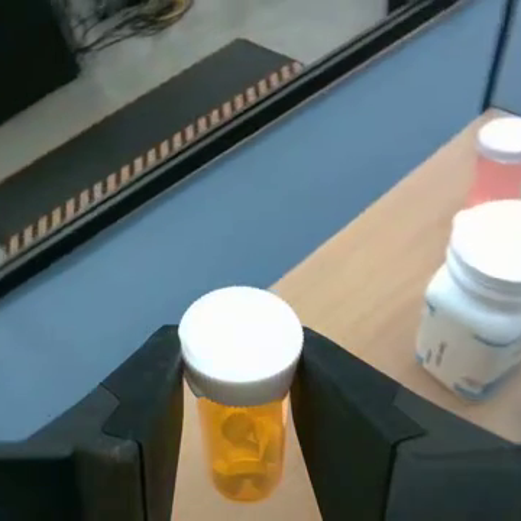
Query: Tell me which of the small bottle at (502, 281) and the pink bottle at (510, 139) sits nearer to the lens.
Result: the small bottle
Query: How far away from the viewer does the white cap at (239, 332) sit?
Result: ~9.6 centimeters
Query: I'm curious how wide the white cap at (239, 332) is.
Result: ~2.4 centimeters
